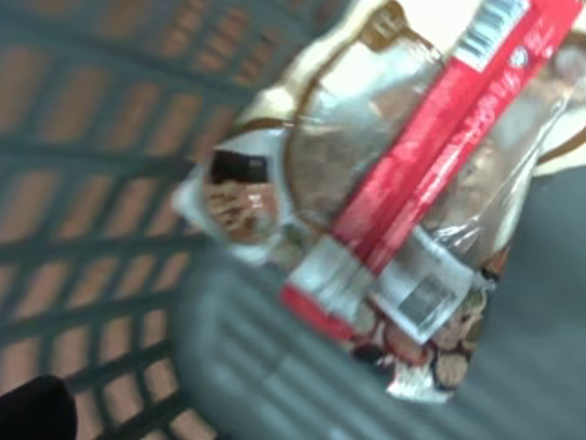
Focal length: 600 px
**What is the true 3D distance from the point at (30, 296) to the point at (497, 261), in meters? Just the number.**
0.172

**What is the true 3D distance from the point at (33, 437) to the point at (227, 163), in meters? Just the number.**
0.178

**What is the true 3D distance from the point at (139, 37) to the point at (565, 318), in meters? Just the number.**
0.195

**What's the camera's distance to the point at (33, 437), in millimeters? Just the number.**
91

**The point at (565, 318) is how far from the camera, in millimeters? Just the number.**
237

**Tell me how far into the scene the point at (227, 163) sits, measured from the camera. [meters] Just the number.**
0.260

